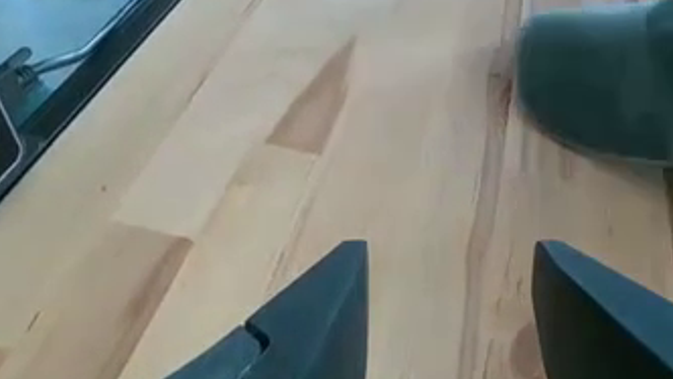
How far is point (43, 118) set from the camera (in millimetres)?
353

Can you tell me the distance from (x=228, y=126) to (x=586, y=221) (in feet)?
0.633

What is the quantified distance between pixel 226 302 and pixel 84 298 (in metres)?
0.058

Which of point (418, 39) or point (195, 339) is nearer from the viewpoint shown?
point (195, 339)

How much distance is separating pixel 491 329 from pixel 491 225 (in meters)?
0.058

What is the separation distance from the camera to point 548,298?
9.6 cm

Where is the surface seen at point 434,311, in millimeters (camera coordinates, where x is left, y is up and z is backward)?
(-42, -51, -281)

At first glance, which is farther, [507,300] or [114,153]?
[114,153]

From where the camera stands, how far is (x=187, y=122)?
0.362 m

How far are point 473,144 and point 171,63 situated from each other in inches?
7.28

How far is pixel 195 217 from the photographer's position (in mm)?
315

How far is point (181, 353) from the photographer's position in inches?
10.50

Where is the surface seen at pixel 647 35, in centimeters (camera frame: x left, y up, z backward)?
(-16.6, 8.2, -33.4)

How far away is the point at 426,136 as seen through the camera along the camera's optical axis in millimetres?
359

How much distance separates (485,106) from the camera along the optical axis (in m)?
0.379

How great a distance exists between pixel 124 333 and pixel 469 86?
0.769 feet

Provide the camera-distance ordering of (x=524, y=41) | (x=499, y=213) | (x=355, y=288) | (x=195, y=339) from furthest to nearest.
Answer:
(x=524, y=41) > (x=499, y=213) > (x=195, y=339) > (x=355, y=288)

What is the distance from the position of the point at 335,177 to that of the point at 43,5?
6.058 ft

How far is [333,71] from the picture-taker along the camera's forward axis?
0.399 metres

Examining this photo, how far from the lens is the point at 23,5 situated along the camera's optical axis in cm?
190.4

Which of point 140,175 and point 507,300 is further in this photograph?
point 140,175

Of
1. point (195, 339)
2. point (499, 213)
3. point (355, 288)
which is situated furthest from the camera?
point (499, 213)

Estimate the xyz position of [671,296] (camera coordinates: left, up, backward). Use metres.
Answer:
(-0.151, -0.049, -0.287)
